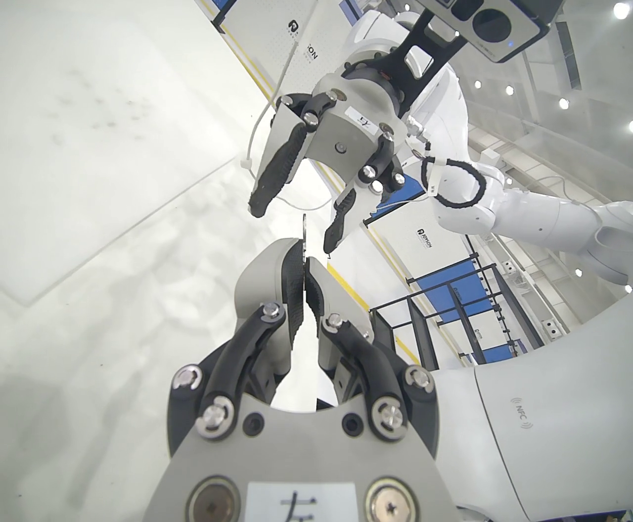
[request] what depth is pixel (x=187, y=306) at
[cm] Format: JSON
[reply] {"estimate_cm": 19.2}
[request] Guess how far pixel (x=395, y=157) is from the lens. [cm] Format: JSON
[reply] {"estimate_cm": 16.1}
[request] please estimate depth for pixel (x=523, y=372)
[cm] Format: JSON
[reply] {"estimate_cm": 31.8}
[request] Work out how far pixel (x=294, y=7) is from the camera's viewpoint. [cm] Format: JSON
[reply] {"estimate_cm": 201.8}
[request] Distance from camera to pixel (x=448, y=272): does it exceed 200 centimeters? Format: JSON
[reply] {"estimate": true}
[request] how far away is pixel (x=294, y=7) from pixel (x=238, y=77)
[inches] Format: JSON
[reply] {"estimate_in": 98.3}
